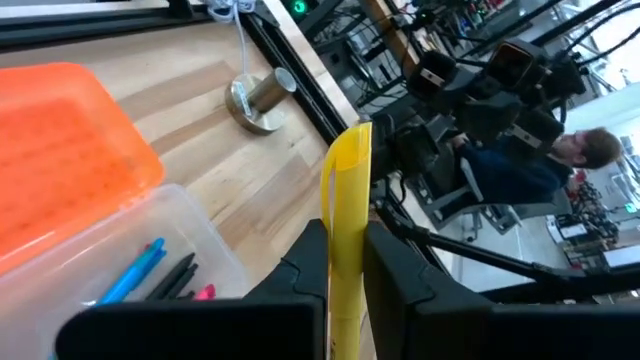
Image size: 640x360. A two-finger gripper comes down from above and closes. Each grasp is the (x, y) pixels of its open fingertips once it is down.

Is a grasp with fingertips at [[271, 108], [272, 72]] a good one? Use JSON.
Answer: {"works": true}

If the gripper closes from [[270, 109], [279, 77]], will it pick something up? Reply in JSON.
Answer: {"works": true}

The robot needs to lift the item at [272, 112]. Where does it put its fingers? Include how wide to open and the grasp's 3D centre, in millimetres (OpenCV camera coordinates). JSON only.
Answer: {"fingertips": [[257, 74], [285, 107]], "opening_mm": 60, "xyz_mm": [-72, -131, 463]}

